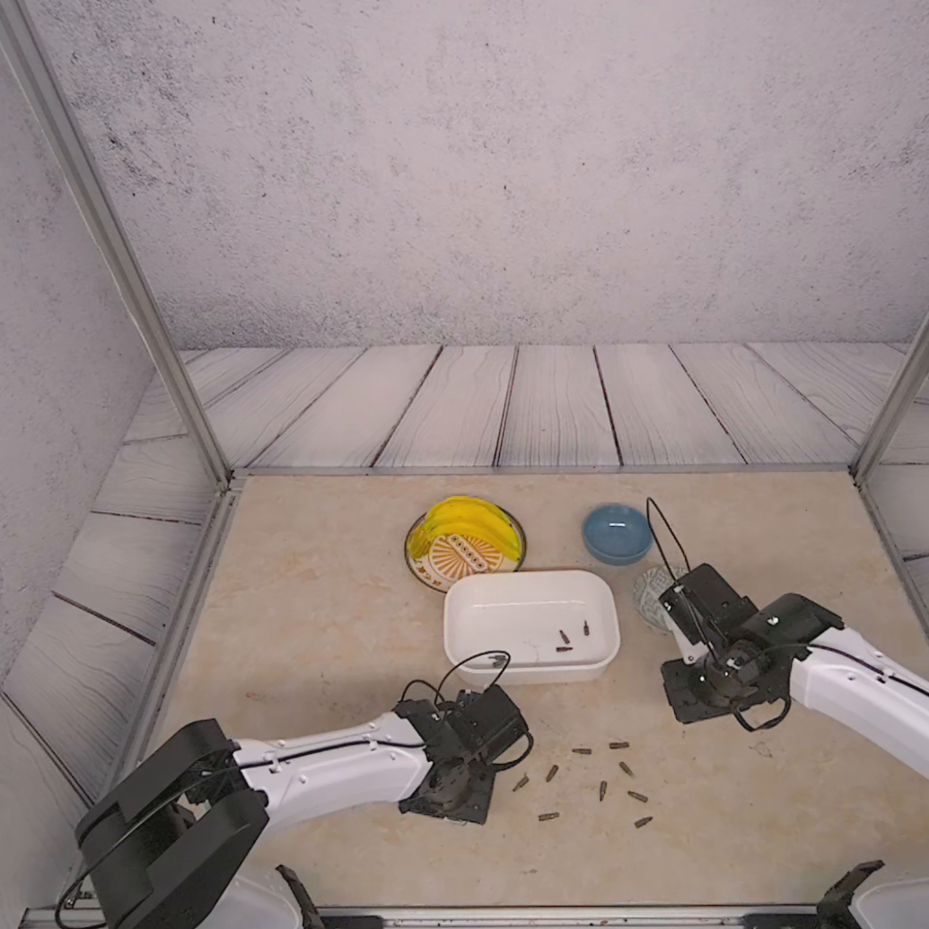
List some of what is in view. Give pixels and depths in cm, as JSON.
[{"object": "blue ceramic bowl", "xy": [617, 536], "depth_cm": 111.3}, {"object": "yellow banana bunch", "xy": [457, 514], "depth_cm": 109.3}]
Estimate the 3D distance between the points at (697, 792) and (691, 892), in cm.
11.9
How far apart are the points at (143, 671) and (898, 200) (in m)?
1.26
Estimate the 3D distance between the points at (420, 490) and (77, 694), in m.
0.59
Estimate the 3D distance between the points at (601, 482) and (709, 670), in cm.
58.8
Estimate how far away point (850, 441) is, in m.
1.23
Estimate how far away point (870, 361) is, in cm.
110.1
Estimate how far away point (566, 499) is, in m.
1.19
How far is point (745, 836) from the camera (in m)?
0.83
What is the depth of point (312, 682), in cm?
97.1
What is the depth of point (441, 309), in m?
1.03
